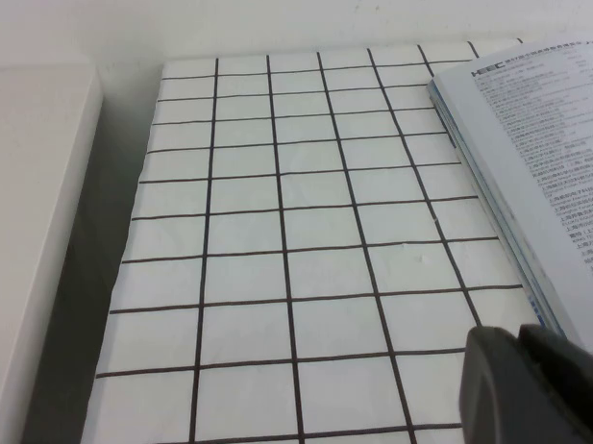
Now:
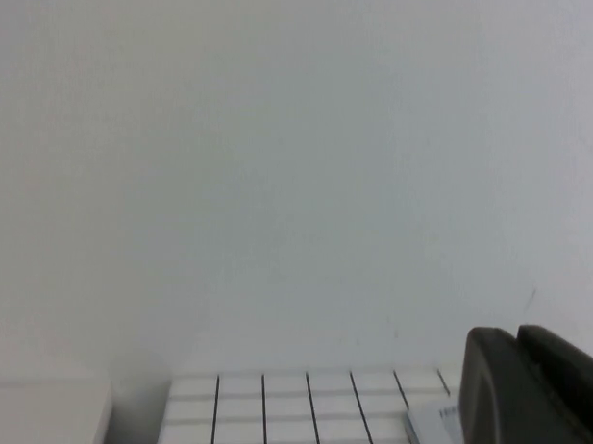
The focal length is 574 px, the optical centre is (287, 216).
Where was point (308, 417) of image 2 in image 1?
[320, 93]
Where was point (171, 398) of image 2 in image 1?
[165, 80]
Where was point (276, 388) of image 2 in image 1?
[283, 67]
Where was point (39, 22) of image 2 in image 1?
out of view
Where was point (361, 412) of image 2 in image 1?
[380, 84]
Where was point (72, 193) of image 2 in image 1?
out of view
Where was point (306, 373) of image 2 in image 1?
[316, 51]
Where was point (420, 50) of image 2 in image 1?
out of view
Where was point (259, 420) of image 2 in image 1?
[265, 98]
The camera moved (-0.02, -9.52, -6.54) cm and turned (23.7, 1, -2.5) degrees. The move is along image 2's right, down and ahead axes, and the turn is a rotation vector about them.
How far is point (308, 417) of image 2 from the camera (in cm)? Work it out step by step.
In image 1: (320, 93)
Lens distortion: small
Without the rotation = (320, 93) rotated by (-23.7, -1, 2.5) degrees = (310, 335)
Disparity in y = 335 - 417 = -82 px
Pixels from centre = 335 - 216 = 119 px
Depth = (focal length × move down - pixels from centre × move ahead) / disparity = (574 × (-9.52) - 119 × (-6.54)) / (-82) = (-5464.48 - (-778.26)) / (-82) = -4686.22 / (-82) = 57.1 cm
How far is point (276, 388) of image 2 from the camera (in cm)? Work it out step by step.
In image 1: (283, 67)
Lens distortion: small
Without the rotation = (283, 67) rotated by (-23.7, -1, 2.5) degrees = (274, 308)
Disparity in y = 308 - 388 = -80 px
Pixels from centre = 308 - 216 = 92 px
Depth = (focal length × move down - pixels from centre × move ahead) / disparity = (574 × (-9.52) - 92 × (-6.54)) / (-80) = (-5464.48 - (-601.68)) / (-80) = -4862.8 / (-80) = 60.8 cm
